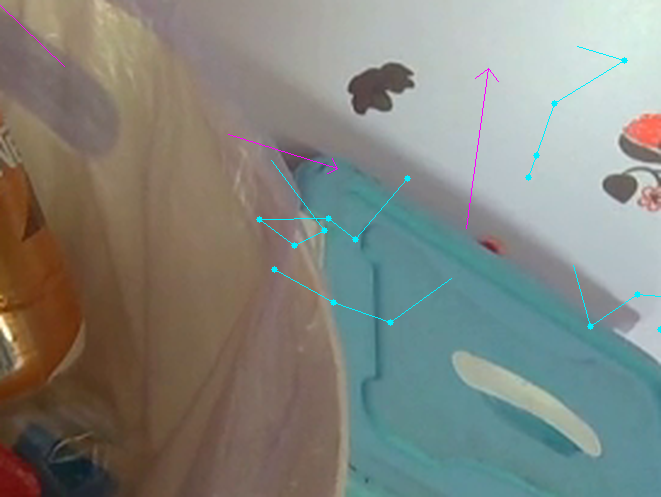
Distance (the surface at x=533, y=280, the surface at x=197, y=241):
39.3 cm
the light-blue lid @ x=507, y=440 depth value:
51.8 cm
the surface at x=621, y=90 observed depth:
60.1 cm
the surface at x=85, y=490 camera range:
29.5 cm
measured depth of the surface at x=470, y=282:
60.1 cm
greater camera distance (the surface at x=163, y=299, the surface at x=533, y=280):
the surface at x=533, y=280
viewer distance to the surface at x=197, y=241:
29.3 cm
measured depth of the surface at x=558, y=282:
70.0 cm
